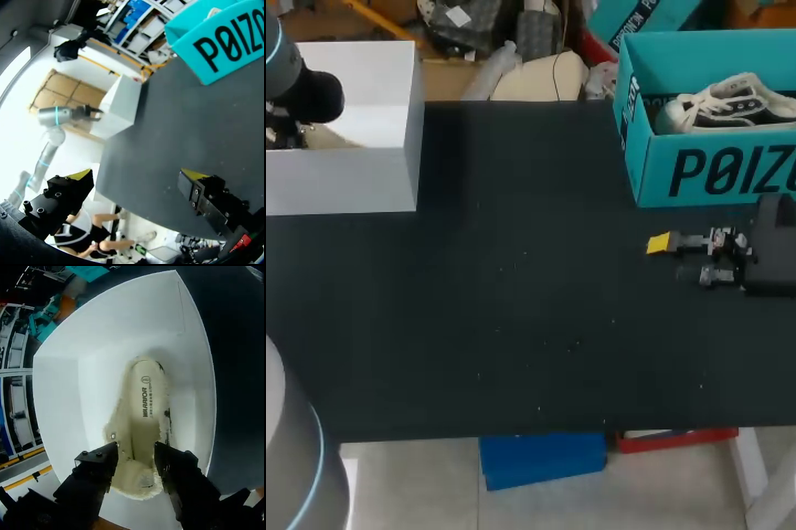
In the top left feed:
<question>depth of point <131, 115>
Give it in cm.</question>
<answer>approximately 58 centimetres</answer>
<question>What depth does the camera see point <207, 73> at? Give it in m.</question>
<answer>approximately 0.23 metres</answer>
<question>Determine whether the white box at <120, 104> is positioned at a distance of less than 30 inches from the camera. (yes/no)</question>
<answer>yes</answer>
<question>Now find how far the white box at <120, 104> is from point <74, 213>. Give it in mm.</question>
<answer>approximately 535 millimetres</answer>
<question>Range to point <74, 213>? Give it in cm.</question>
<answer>approximately 7 centimetres</answer>
